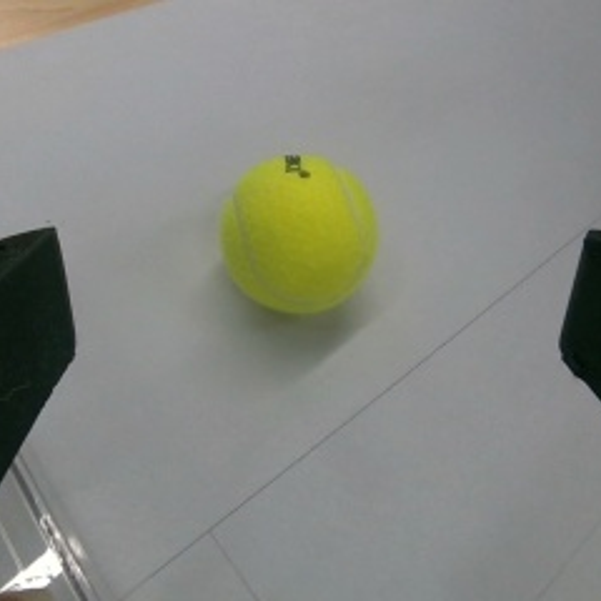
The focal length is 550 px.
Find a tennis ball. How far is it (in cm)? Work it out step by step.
Pixel: (299, 234)
Opposite edges: (299, 156), (299, 314)
Apparent size = 314 - 156 = 158 px
Physical size ~ 6.2 cm
Depth = focal length * physical size / apparent size = 550 * 6.2 / 158 = 21.6 cm
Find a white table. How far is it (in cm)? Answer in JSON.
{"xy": [527, 138], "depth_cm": 34.3}
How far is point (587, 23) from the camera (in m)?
0.435
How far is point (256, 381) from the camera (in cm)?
22.8
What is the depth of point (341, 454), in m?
0.216
